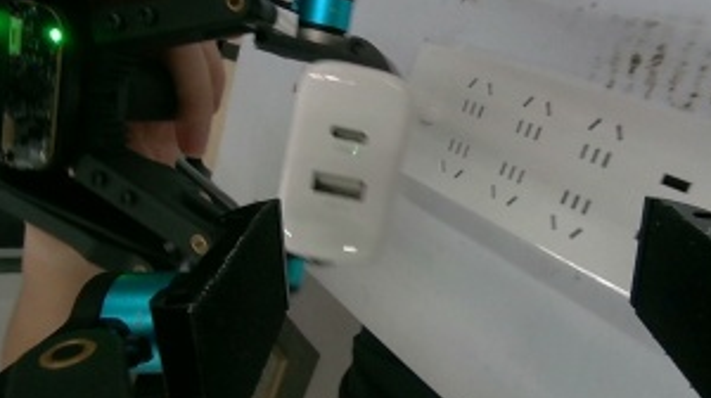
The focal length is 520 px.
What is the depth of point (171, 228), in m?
0.154
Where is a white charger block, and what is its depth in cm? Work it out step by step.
Pixel: (354, 207)
Endpoints: (327, 262), (359, 68)
Size in pixels = sqrt((359 - 327)**2 + (262 - 68)**2) = 197 px
Actual size ~ 5.7 cm
Distance = focal length * actual size / size in pixels = 520 * 5.7 / 197 = 15.0 cm
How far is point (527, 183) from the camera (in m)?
0.282
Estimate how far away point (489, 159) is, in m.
0.300
